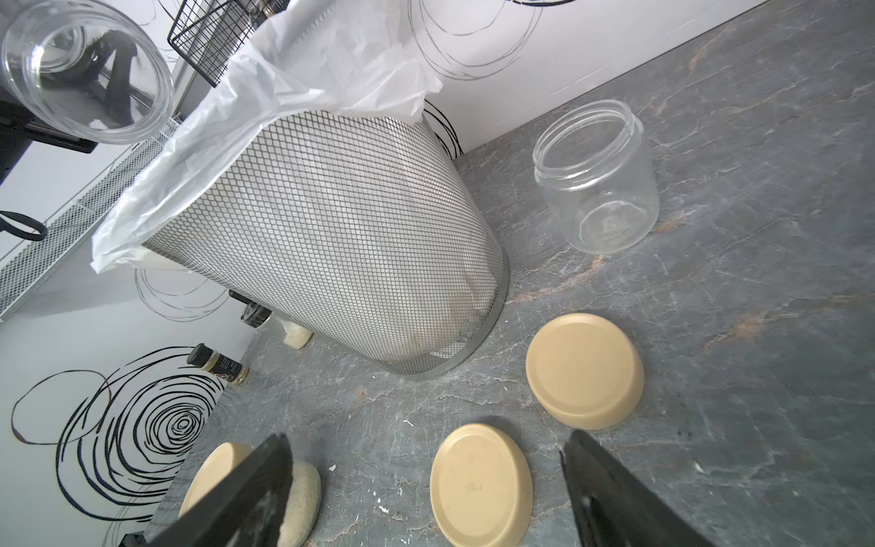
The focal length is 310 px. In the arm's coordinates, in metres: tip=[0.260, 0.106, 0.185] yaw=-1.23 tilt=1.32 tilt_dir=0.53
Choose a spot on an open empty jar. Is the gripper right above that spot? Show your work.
Open empty jar: pixel (597, 189)
Going straight down, the gripper lands at: (596, 530)
Offset right in the image ~ 0.091 m
Offset up in the image ~ 0.180 m
Image right, in the arm's axes = (cos(yaw), sin(yaw)) = (cos(-1.23), sin(-1.23)) = (0.334, -0.942)
Image up, in the arm's axes = (-sin(yaw), cos(yaw)) = (0.942, 0.334)
Move = offset right * image right + offset up * image up = 0.091 * (0.334, -0.942) + 0.180 * (0.942, 0.334) = (0.200, -0.026) m
Target = tip + move = (0.260, 0.106) + (0.200, -0.026) = (0.460, 0.080) m
Distance to move = sqrt(0.200**2 + (-0.026)**2) = 0.202 m
Lined up (within 0.02 m)? 0.202 >= 0.02, so no
